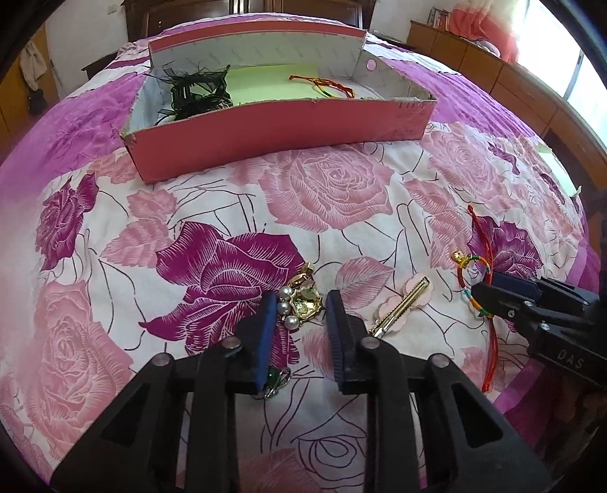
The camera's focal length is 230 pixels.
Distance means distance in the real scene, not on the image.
Operator: how far is it pixel column 396, row 365 to pixel column 345, row 79
Robot: Approx. 0.352 meters.
Operator: Between pixel column 368, row 83 and pixel column 441, row 267, which is at greater depth?
Robot: Pixel column 368, row 83.
Operator: If you stretched a string from pixel column 441, row 267 straight to pixel column 368, row 83, how long would it be?
Robot: Approx. 0.271 meters.
Operator: From this vantage point, how far off is pixel column 396, row 365?
Robot: Approx. 0.061 meters.
Operator: Please compare pixel column 345, row 79 and pixel column 251, row 122 and say which is nearer to the camera.
Robot: Pixel column 251, row 122.
Operator: Pixel column 376, row 236 — depth?
Robot: Approx. 0.131 meters.
